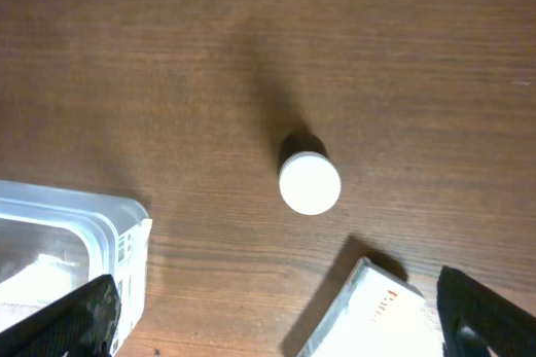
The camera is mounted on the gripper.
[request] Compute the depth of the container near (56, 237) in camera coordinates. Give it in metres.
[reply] Roughly 0.298 metres
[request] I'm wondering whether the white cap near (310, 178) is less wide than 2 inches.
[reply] Yep
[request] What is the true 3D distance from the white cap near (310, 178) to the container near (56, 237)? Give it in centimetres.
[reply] Roughly 25.4 centimetres
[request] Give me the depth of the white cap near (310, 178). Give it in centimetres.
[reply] Roughly 16.9 centimetres
